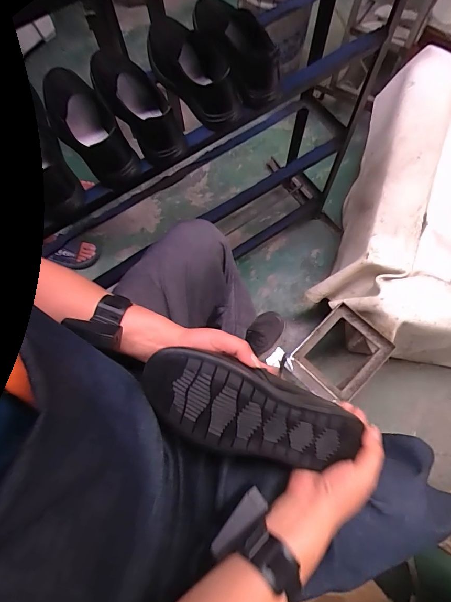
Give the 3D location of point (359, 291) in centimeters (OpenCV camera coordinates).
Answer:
(39.0, -2.8, 101.5)

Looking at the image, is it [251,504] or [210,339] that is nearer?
[251,504]

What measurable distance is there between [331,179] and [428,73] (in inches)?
17.57

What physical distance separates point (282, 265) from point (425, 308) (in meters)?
0.537

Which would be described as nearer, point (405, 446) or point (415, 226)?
point (405, 446)

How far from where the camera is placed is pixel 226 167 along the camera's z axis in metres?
1.398

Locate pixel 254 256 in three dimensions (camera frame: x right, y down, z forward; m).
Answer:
(0.107, -0.167, 1.294)

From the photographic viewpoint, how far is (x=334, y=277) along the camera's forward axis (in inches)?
39.83

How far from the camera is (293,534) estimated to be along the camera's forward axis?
349 millimetres

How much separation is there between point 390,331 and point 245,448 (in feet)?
2.214

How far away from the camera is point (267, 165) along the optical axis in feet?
4.621

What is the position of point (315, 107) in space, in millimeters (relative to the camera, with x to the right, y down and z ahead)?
(260, -557, 1003)

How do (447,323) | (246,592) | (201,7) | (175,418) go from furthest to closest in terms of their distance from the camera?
1. (447,323)
2. (201,7)
3. (175,418)
4. (246,592)

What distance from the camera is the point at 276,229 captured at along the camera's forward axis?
4.285ft

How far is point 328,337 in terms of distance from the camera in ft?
3.966

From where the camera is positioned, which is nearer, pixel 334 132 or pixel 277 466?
pixel 277 466

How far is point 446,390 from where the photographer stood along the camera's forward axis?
115.1 cm

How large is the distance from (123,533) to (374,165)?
47.41 inches

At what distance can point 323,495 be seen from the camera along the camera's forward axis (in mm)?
373

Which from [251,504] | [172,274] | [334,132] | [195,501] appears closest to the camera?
[251,504]

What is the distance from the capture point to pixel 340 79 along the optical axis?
1.331 meters

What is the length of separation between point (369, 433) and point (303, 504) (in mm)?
111

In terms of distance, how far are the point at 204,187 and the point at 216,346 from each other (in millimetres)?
1091
